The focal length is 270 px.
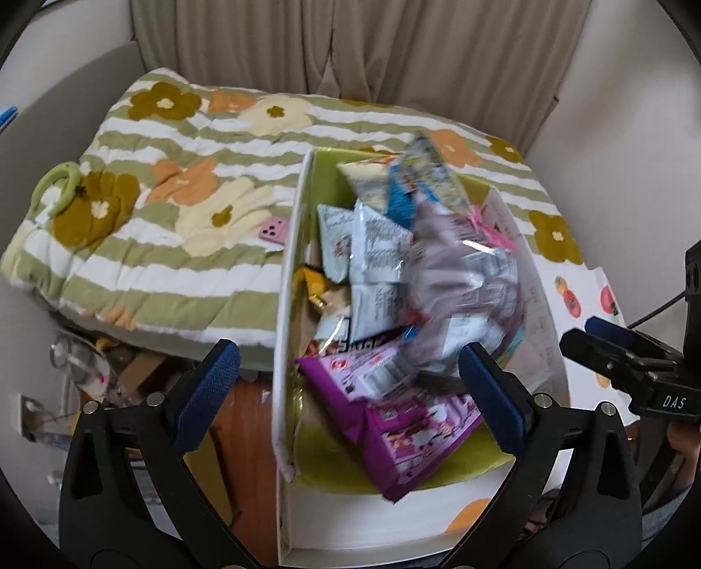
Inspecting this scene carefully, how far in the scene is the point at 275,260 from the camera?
60.4cm

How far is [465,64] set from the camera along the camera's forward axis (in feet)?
3.299

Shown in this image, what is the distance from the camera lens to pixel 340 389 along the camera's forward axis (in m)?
0.178

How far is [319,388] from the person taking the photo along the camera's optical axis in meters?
0.185

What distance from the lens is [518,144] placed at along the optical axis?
1347 millimetres

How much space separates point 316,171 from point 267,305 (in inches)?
12.63

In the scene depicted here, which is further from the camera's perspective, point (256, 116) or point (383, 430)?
point (256, 116)

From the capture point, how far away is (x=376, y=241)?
9.43 inches

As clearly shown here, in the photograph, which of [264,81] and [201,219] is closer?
[201,219]

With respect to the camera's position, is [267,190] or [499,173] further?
[499,173]

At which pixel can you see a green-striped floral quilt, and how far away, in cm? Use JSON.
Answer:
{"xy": [175, 210], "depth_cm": 63.0}

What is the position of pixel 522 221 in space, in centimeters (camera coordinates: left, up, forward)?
(-67.0, 18.9, 88.1)

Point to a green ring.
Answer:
(57,184)

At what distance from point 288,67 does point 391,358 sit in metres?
1.375

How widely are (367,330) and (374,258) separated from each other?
0.210 feet

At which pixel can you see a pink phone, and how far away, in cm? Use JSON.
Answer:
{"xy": [274, 229], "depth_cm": 65.8}

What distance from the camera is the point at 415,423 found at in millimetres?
164

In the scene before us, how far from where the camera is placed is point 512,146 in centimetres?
127.3

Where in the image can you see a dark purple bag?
(465, 280)

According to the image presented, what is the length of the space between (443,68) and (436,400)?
147.9cm

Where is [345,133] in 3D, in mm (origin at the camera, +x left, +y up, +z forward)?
(18, 558, 1004)
